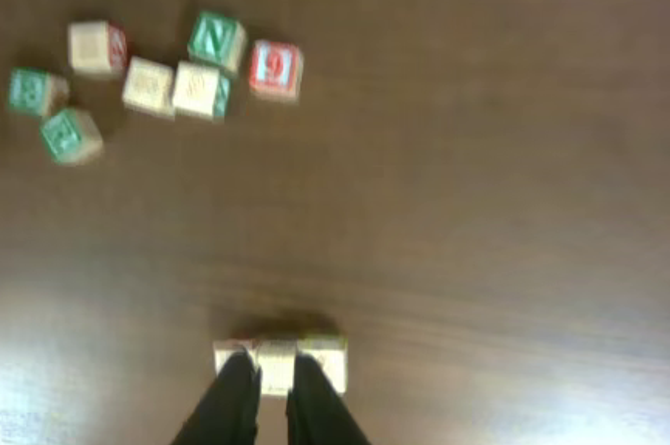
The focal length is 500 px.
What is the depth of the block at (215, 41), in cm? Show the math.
Physical size ~ 3.8 cm
Endpoints: (192, 34), (243, 51)
Apparent size = sqrt((243 - 192)**2 + (51 - 34)**2) = 54 px
Distance = focal length * physical size / apparent size = 500 * 3.8 / 54 = 35.2 cm
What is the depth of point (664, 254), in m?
0.333
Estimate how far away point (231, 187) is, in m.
0.387
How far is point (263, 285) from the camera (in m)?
0.385
